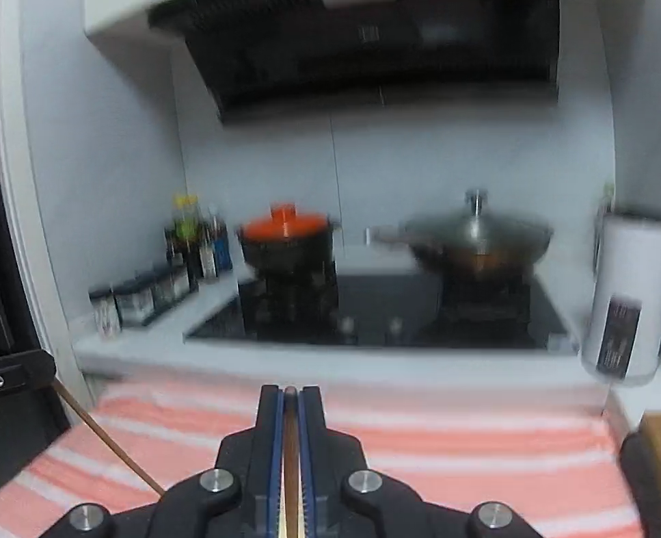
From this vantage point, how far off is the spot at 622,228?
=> Looking through the camera, the spot at 622,228 is about 19.0 in away.
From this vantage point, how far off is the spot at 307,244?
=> Looking through the camera, the spot at 307,244 is about 34.4 in away.
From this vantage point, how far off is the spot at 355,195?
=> Looking through the camera, the spot at 355,195 is about 44.8 in away.
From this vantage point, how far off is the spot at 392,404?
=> Looking through the camera, the spot at 392,404 is about 24.0 in away.
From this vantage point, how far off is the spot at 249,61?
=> Looking through the camera, the spot at 249,61 is about 36.1 in away.
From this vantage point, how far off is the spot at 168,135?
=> Looking through the camera, the spot at 168,135 is about 44.8 in away.
